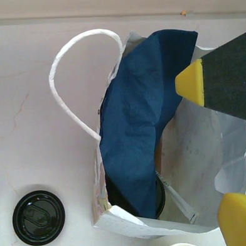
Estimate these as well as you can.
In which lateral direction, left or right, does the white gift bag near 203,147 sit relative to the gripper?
Right.
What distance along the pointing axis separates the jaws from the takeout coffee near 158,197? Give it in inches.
7.6 inches.
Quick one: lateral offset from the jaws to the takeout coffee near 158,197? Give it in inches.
3.7 inches right.
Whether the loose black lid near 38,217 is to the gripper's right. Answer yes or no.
No.
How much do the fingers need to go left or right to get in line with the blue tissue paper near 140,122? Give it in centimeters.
5.8 centimeters right.
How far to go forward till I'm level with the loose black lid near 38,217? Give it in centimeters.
24.6 centimeters.
